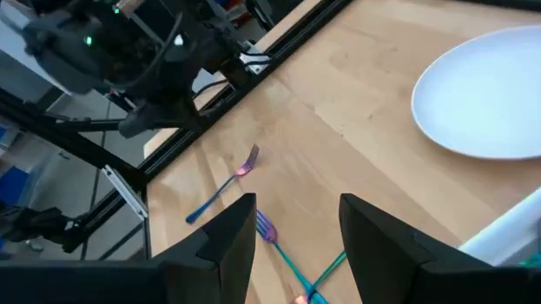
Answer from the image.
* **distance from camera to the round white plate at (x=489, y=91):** 34.8cm
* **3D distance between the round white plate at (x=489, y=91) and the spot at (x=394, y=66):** 15.5cm
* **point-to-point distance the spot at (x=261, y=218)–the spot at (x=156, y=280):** 42.1cm
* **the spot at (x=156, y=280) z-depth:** 3.4cm
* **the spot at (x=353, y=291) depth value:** 31.6cm
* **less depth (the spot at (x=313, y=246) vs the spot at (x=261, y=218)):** The spot at (x=313, y=246)
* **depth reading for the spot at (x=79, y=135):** 60.1cm
